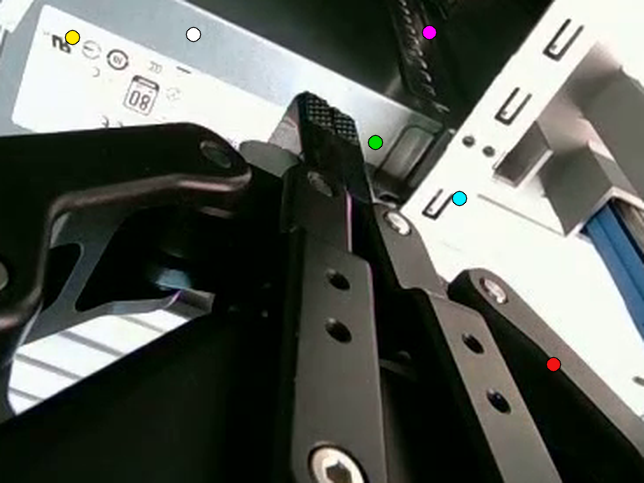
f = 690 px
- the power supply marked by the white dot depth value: 19.7 cm
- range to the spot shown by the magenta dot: 28.5 cm
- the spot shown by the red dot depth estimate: 10.6 cm
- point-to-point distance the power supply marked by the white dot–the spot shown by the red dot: 14.0 cm
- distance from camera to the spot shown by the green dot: 21.8 cm
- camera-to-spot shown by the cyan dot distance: 21.4 cm
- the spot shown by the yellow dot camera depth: 19.6 cm
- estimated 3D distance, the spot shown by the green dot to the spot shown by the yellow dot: 9.7 cm
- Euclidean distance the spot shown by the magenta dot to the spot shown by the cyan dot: 10.2 cm
